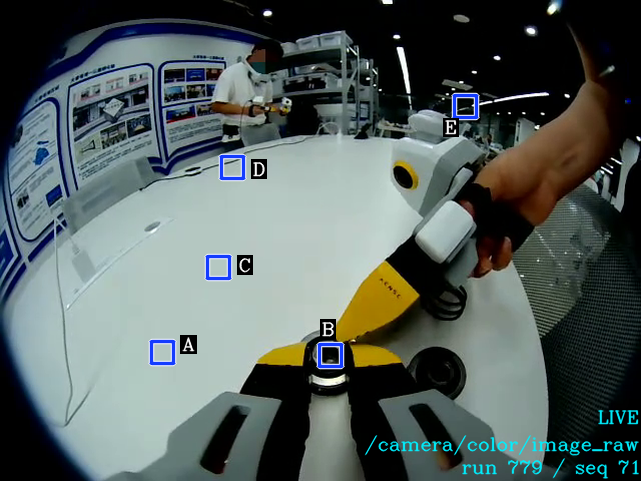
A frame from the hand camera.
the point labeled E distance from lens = 4381 mm.
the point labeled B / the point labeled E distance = 7411 mm.
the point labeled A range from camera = 123 mm.
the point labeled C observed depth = 218 mm.
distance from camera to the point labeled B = 119 mm.
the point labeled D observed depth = 661 mm.
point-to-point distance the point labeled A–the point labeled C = 117 mm.
